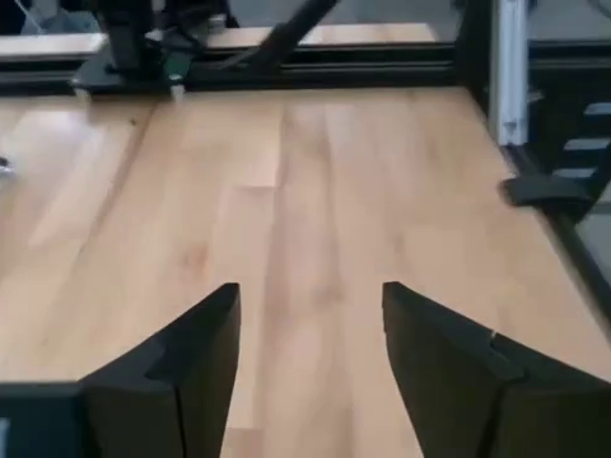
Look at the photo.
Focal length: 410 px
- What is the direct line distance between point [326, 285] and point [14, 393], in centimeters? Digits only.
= 24.2
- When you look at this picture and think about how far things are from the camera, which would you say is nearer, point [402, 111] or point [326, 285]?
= point [326, 285]
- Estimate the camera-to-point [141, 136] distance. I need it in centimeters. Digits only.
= 39.4
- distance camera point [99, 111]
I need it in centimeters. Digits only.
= 42.7
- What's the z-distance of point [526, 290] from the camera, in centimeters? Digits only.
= 27.1
